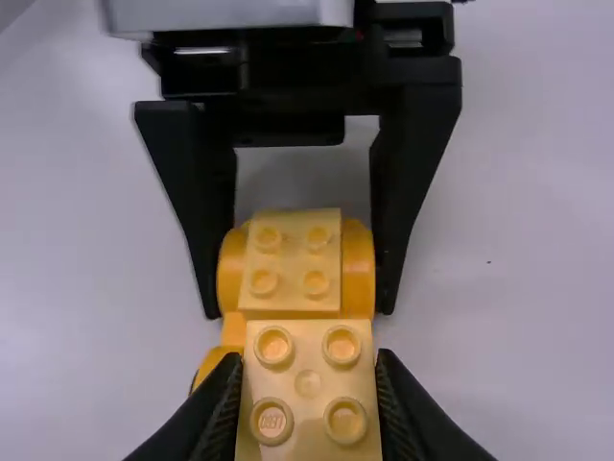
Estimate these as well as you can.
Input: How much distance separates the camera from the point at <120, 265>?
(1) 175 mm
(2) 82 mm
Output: (1)
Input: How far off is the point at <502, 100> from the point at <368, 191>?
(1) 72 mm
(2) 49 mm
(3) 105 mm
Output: (3)
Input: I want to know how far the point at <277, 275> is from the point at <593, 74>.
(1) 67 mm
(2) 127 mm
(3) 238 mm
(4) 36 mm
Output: (3)
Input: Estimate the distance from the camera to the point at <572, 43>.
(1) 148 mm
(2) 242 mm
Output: (2)
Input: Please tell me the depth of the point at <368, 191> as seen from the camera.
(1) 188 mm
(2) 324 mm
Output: (1)
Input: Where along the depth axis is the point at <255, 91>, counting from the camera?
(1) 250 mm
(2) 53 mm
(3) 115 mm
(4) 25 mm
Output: (3)
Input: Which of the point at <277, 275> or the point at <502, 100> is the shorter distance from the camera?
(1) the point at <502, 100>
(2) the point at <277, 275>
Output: (2)
